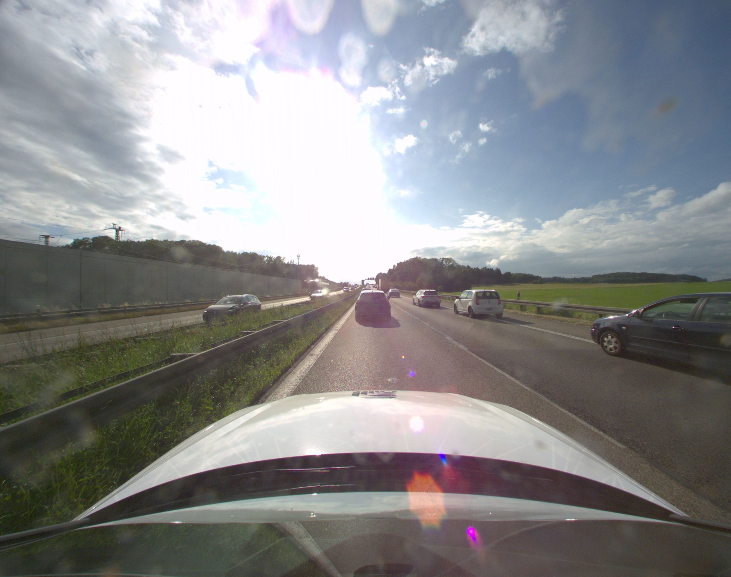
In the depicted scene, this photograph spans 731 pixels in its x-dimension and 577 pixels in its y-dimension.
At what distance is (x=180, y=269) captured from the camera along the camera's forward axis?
119 ft

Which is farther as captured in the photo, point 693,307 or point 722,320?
point 693,307

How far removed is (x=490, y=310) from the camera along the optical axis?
13519 millimetres

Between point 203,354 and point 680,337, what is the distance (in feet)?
25.3

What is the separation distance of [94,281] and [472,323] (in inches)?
1277

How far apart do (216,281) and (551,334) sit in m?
47.8

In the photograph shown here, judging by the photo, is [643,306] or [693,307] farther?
[643,306]

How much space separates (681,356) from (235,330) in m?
8.27

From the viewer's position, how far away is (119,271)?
2744cm

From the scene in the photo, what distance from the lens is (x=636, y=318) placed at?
5.62 m

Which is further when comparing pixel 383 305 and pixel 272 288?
pixel 272 288

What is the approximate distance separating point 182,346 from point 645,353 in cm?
871

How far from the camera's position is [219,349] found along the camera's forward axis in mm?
4027

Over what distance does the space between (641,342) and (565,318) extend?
25.2 feet

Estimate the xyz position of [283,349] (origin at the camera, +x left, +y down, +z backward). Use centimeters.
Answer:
(190, 134, -593)

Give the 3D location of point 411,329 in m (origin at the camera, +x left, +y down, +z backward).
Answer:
(-1.53, 1.57, -10.28)

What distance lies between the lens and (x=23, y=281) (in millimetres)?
19800

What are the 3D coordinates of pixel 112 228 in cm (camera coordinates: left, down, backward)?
(4681, -1056, -4964)

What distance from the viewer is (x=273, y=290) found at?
72.1 meters

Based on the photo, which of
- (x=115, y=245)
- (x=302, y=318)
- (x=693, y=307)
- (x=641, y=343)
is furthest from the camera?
(x=115, y=245)

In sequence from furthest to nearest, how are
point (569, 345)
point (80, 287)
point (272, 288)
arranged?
point (272, 288) > point (80, 287) > point (569, 345)

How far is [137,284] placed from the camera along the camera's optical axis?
2961 centimetres

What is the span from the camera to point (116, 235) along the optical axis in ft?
165
